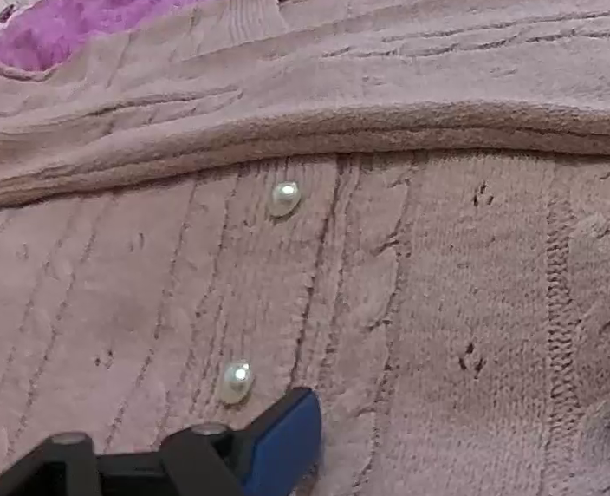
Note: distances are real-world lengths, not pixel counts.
Based on this photo, what's the distance between the spot at (238, 88) and the spot at (326, 1)? Use a full sentence. -> As the crow flies, the spot at (238, 88) to the spot at (326, 1) is 3.9 inches.
The spot at (391, 16): more than 6 inches from the lens or not? Reply YES or NO. -> YES
In this picture, how far from the camera is the spot at (496, 368)? Use a full sentence. -> The range from the camera to the spot at (496, 368) is 6.2 inches.
How far off is the spot at (238, 88) from whoever took this picture? Use a full sentence. -> Measured from the camera, the spot at (238, 88) is 11.3 inches away.
Work out how far the spot at (368, 470) is from the camera's viewpoint. Use a full sentence. -> The spot at (368, 470) sits 6.0 inches from the camera.
